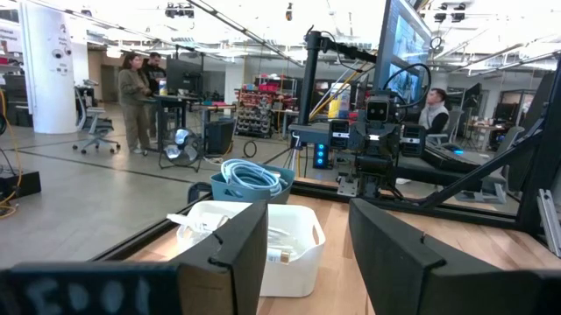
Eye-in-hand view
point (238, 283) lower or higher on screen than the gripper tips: Lower
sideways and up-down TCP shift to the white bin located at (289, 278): Left 0.1 inches / down 8.5 inches
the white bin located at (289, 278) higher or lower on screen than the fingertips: Lower
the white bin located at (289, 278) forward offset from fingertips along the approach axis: 7.8 inches
